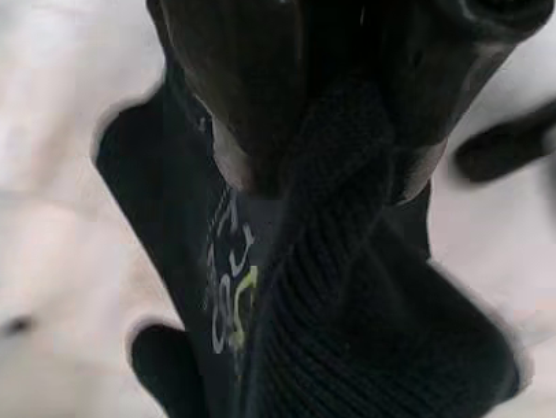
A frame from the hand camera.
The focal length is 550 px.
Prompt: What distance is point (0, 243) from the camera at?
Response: Approx. 0.86 m

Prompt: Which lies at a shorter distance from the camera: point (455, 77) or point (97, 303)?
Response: Point (455, 77)

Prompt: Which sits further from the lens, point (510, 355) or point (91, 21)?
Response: Point (91, 21)

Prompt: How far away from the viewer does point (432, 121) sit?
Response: Approx. 0.07 m

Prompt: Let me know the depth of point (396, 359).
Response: Approx. 0.06 m

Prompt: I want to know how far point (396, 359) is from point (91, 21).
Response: Approx. 0.75 m

